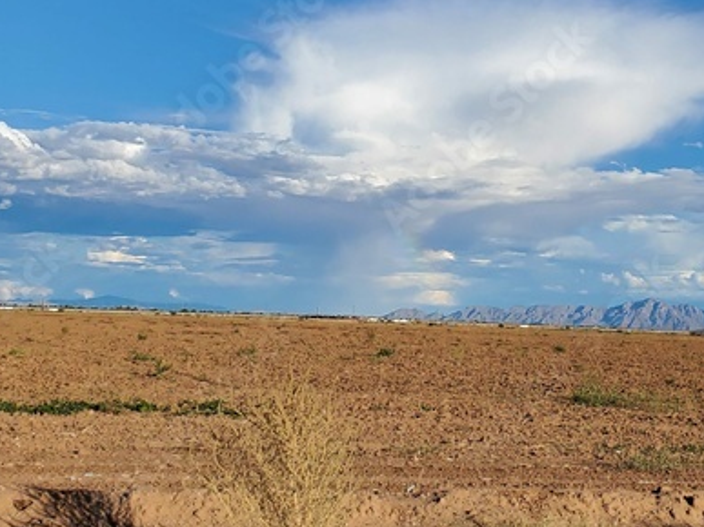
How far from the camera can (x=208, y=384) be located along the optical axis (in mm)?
29838

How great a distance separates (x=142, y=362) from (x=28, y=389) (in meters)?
10.9

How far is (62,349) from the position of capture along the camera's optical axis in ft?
144

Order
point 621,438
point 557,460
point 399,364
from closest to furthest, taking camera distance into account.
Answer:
point 557,460, point 621,438, point 399,364

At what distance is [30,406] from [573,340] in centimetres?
5756

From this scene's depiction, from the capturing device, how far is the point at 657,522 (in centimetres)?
1264

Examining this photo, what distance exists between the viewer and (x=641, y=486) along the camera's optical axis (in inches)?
553

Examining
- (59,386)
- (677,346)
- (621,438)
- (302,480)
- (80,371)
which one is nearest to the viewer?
(302,480)

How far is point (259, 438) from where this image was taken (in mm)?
8966

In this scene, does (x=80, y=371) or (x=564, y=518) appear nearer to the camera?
(x=564, y=518)

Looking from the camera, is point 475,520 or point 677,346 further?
point 677,346

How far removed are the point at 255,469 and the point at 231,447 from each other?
0.33m

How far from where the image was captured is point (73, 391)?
86.2 ft

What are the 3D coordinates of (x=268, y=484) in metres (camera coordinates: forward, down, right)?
(8.84, 1.71, -0.65)

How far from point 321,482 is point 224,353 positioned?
35557 millimetres

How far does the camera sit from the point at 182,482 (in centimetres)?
1361

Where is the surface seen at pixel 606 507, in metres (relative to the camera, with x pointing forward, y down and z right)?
(12.88, 2.77, 2.88)

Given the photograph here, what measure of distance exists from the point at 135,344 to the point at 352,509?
3884 centimetres

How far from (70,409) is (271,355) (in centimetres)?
2135

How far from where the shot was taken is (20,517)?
1217 cm

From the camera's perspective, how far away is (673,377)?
1530 inches

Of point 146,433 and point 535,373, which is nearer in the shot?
point 146,433

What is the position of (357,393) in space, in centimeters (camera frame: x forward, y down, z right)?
(2780, 317, 14)
